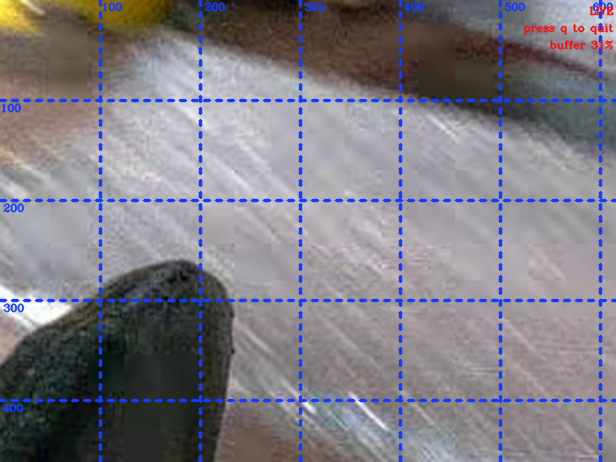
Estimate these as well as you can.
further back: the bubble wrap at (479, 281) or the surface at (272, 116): The surface at (272, 116).
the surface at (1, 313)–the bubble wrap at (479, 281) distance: 5.3 in.
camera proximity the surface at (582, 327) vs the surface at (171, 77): The surface at (582, 327).
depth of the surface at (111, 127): 13.7 in.
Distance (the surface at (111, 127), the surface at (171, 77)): 1.6 in.
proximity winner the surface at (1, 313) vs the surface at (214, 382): The surface at (214, 382).
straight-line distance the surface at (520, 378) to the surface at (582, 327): 1.1 in.
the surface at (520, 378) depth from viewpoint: 9.1 in.
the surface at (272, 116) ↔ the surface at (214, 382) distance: 10.2 in.
